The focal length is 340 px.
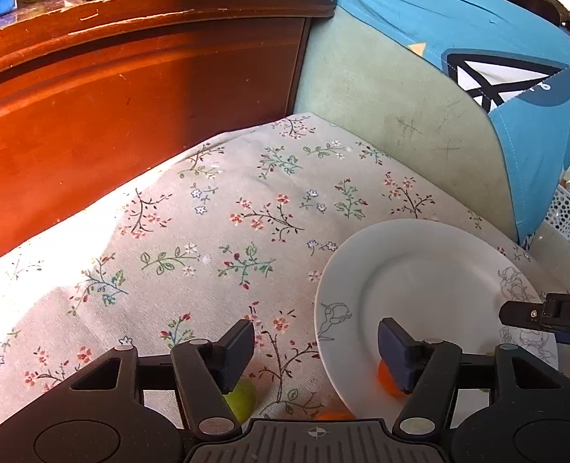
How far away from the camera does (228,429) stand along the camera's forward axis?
0.060m

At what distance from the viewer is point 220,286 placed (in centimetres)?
23.4

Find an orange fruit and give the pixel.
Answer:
(386, 378)

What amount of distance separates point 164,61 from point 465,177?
0.305 meters

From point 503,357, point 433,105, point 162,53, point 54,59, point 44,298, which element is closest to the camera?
point 503,357

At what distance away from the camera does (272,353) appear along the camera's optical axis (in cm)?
20.4

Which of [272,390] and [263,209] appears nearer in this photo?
[272,390]

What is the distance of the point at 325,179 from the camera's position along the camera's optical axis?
0.327m

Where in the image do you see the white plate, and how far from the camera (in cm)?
(432,274), 25.6 cm

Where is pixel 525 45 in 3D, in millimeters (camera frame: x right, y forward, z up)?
(204, 212, 168)

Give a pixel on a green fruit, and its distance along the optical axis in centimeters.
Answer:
(240, 399), 16.1 centimeters

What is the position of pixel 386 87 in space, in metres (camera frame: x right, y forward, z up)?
(0.105, 0.333, 0.155)

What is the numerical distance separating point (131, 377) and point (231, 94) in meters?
0.313

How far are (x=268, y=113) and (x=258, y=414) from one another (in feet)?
1.072

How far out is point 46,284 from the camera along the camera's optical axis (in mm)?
207

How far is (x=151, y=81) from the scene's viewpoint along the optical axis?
0.254 metres

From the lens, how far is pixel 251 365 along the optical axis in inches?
7.76

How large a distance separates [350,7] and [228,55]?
0.149 meters

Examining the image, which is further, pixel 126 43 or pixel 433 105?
pixel 433 105

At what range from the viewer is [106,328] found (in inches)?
7.71

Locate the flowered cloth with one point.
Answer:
(225, 220)
